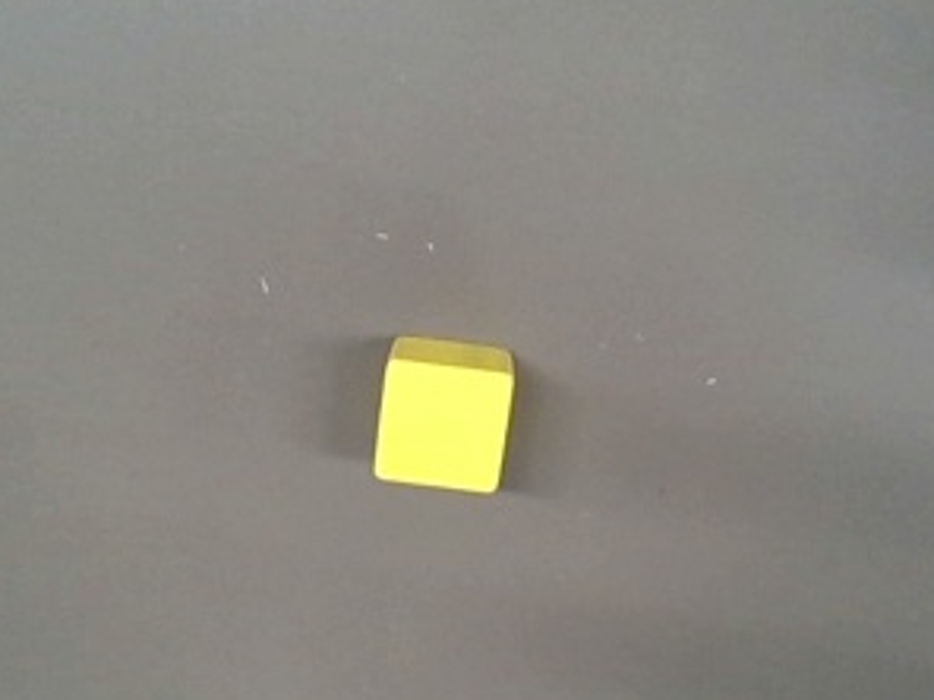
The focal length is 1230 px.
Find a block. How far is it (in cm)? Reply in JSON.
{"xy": [446, 411], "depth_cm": 47.4}
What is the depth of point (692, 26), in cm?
47.5
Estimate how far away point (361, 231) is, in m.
0.51
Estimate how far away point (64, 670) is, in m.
0.57
